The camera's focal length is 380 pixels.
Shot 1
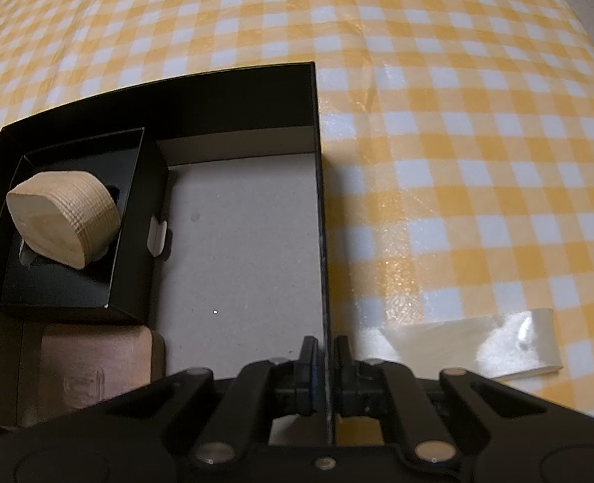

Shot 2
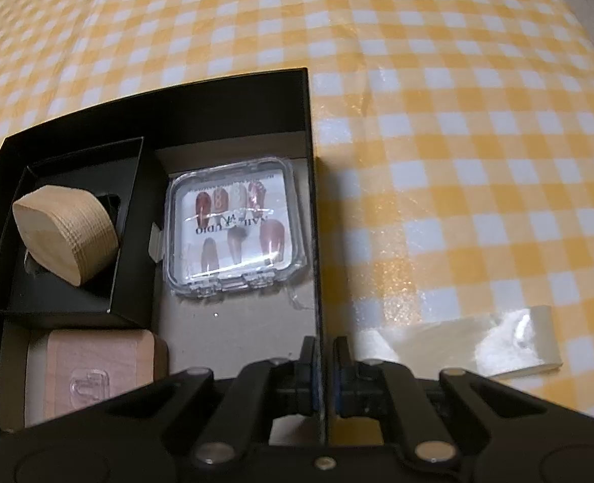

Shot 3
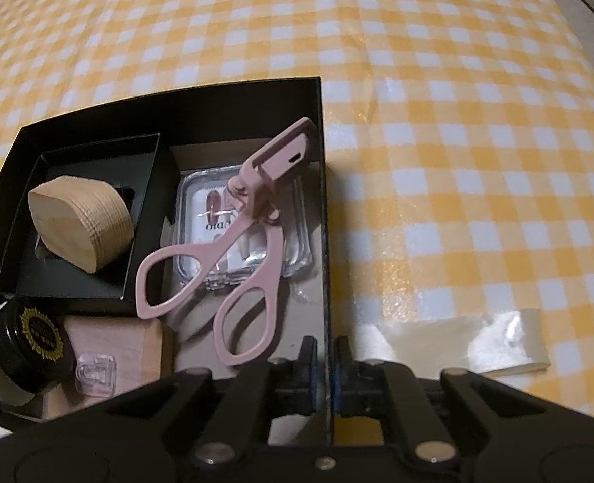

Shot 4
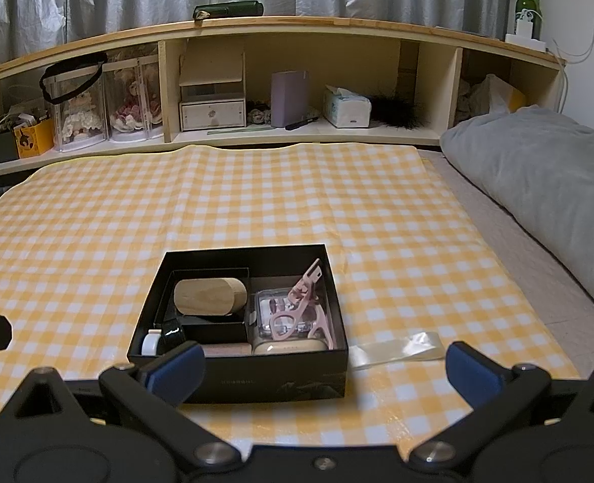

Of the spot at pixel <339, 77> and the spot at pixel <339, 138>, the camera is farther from the spot at pixel <339, 77>.
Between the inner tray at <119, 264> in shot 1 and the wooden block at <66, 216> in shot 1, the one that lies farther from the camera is the inner tray.
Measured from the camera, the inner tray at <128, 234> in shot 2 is 173 millimeters away.
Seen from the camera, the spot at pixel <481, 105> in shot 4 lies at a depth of 951 millimeters.
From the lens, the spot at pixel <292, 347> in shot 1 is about 173 millimeters away.
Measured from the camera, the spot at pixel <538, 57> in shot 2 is 241 millimeters away.
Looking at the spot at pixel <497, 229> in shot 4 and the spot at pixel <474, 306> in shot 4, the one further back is the spot at pixel <497, 229> in shot 4.
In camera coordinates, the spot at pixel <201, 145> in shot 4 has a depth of 856 millimeters.
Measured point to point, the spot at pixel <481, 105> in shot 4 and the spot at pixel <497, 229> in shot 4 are 538 millimeters apart.
